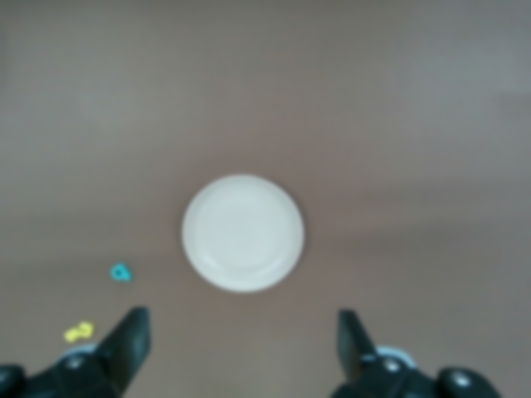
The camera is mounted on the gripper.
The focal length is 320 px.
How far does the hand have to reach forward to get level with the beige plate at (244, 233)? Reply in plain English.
38.3cm forward.

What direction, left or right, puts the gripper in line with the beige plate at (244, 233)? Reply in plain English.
Looks like left.

